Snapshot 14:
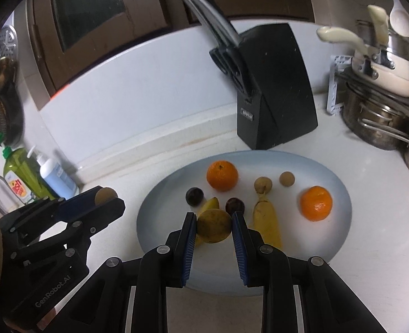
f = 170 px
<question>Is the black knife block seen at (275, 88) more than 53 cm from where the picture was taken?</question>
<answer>No</answer>
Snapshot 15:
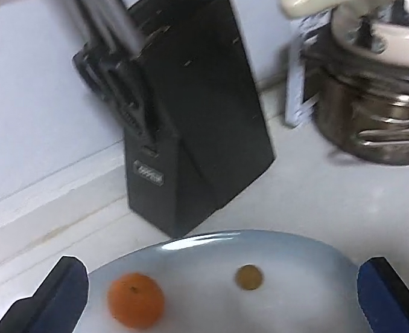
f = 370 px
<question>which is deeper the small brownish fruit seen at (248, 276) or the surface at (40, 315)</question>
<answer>The small brownish fruit seen at (248, 276), I'd say.</answer>
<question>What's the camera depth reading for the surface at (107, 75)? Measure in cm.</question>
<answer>Somewhere near 27.2 cm.</answer>
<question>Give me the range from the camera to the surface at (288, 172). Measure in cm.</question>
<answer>It's roughly 45.6 cm from the lens.</answer>
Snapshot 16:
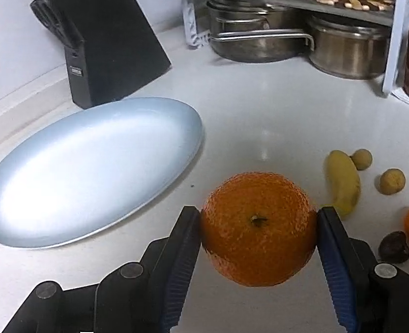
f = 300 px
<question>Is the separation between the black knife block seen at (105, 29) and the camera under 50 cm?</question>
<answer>Yes</answer>
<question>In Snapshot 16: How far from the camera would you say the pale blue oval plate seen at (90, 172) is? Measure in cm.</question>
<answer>Maybe 35.1 cm.</answer>
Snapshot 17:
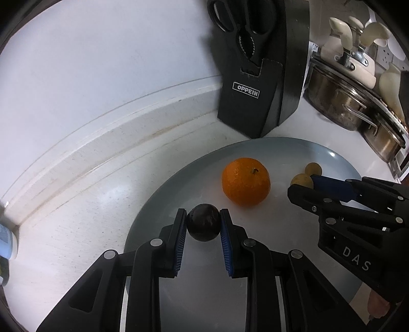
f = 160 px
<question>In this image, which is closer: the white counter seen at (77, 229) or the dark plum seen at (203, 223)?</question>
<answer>The dark plum.</answer>
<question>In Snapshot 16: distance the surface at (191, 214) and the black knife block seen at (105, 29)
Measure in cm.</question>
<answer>Just about 37.8 cm.</answer>
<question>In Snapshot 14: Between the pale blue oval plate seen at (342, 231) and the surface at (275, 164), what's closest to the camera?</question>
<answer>That would be the pale blue oval plate seen at (342, 231).</answer>
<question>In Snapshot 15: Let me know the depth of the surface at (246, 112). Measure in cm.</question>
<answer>The surface at (246, 112) sits about 37.0 cm away.</answer>
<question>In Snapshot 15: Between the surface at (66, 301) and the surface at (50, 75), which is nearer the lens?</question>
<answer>Looks like the surface at (66, 301).</answer>
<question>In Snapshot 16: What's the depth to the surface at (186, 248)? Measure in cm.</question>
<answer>The camera is 9.9 cm from the surface at (186, 248).</answer>
